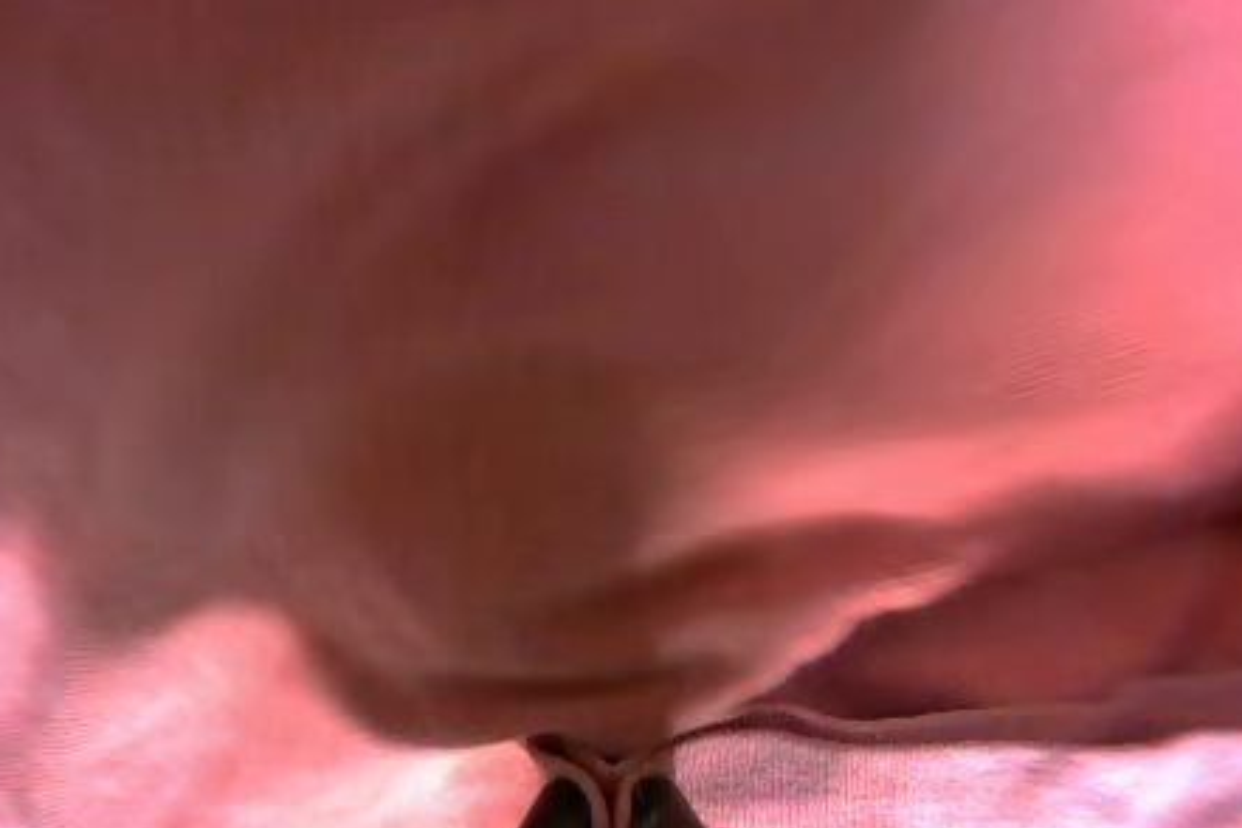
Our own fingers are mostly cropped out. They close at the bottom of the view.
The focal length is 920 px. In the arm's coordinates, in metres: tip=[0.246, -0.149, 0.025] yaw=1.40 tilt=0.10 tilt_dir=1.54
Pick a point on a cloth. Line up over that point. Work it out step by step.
Cloth: pixel (395, 378)
Going straight down, the gripper lands at: (591, 721)
Offset right in the image ≈ -0.020 m
Offset up in the image ≈ 0.041 m
Image right, in the arm's axes = (cos(yaw), sin(yaw)) = (cos(1.40), sin(1.40)) = (0.170, 0.985)
Image up, in the arm's axes = (-sin(yaw), cos(yaw)) = (-0.985, 0.170)
Move = offset right × image right + offset up × image up = -0.020 × (0.170, 0.985) + 0.041 × (-0.985, 0.170) = (-0.044, -0.013) m
Goal = tip + move = (0.246, -0.149) + (-0.044, -0.013) = (0.202, -0.162) m
Length of the move = √((-0.044)² + (-0.013)²) = 0.046 m
Lined up before moving (within 0.02 m)? 0.046 ≥ 0.02, so no
